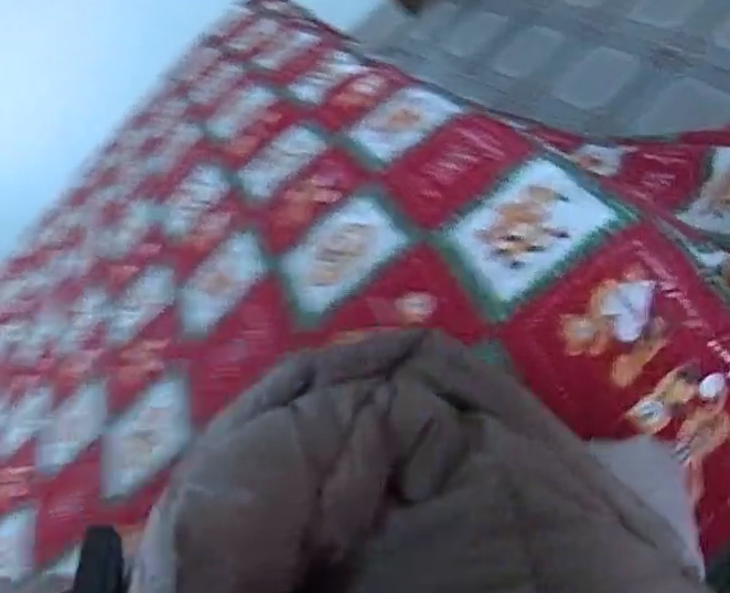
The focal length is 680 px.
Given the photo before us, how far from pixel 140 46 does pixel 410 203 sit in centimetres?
142.5

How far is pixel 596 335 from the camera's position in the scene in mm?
266

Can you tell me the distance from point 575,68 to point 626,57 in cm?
12.8

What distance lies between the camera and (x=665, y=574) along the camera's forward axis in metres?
0.095

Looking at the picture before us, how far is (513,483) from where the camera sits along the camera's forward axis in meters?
0.098

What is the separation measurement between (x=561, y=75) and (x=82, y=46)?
44.99 inches

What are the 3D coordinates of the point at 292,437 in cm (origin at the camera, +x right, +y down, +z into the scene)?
(-1.0, 1.9, 9.0)

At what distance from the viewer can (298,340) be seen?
39.9cm

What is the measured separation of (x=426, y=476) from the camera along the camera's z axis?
0.096m

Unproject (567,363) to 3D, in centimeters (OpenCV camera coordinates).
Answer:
(8.4, 2.5, 26.8)

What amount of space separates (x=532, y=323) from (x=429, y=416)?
0.203 m

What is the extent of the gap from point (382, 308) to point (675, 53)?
113.4 centimetres

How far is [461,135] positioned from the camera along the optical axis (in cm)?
41.4

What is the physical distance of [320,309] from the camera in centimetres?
40.3

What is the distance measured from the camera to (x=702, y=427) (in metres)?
0.211

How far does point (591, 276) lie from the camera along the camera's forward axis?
0.938 feet

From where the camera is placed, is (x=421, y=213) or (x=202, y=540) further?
(x=421, y=213)

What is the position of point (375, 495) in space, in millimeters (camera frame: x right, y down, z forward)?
(2, 27, 91)

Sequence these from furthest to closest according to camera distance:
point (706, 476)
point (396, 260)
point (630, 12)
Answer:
1. point (630, 12)
2. point (396, 260)
3. point (706, 476)

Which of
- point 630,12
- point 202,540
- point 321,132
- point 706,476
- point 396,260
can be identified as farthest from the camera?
point 630,12

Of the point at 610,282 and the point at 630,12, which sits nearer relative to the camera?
the point at 610,282

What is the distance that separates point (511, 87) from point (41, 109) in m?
1.147

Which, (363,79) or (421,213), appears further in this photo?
(363,79)
